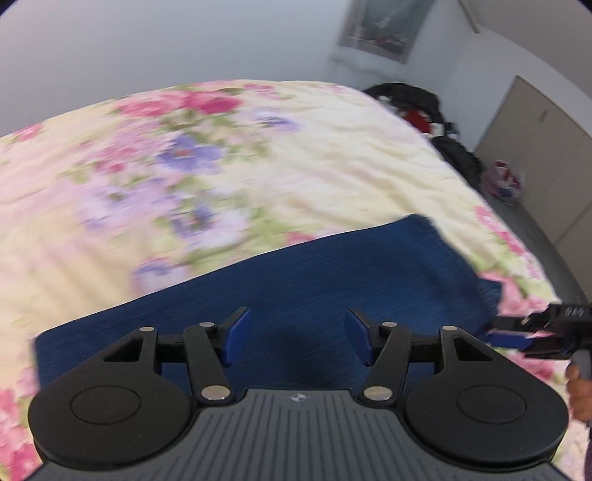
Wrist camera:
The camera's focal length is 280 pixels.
Tell me the distance from the viewpoint to the surface at (x=299, y=46). Report lengths in inches. Return JSON.
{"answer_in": 58.5}
Tell me the distance from the viewpoint to the surface at (x=285, y=237). Report lengths in inches. Return JSON.
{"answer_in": 13.0}
Tell me the distance from the viewpoint to the surface at (x=441, y=75). Report lengths in inches. Return JSON.
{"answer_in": 84.9}
Tell me the distance from the viewpoint to the surface at (x=216, y=165). Report lengths in inches. Return JSON.
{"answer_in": 15.0}
